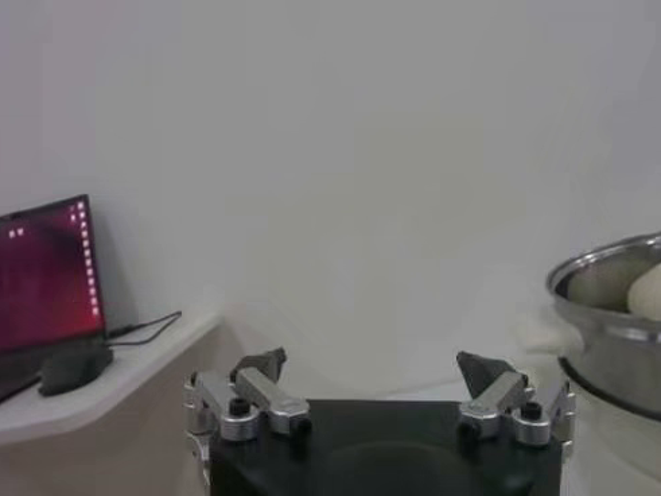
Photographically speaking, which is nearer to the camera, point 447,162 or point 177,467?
point 447,162

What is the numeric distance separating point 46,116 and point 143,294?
13.77 inches

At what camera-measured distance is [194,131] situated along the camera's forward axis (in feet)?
2.452

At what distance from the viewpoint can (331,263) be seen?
732 millimetres

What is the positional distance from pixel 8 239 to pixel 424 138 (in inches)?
28.64

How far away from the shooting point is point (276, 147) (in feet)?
2.380

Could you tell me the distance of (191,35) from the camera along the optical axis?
729 mm

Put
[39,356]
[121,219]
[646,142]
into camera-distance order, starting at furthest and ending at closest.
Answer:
1. [121,219]
2. [39,356]
3. [646,142]

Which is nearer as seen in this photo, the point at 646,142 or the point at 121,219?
the point at 646,142

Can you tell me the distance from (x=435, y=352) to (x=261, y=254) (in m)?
0.331

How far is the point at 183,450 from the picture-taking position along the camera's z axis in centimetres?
82.4

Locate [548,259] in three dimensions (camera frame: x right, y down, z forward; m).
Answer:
(0.339, 0.018, 0.667)

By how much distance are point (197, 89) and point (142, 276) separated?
0.335m

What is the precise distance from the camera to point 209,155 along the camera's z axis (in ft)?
2.453

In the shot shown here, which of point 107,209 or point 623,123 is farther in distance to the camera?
point 107,209

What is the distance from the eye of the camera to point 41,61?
78.2cm

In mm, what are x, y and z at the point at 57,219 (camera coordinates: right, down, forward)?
(-461, -49, 771)

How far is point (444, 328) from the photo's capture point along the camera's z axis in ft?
2.336

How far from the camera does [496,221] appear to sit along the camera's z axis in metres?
0.675

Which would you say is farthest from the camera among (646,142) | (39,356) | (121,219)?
(121,219)

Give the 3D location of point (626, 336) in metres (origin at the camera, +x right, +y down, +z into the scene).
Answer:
(0.203, 0.060, 0.289)

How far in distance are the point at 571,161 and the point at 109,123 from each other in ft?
2.470

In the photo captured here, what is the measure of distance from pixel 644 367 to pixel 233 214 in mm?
614
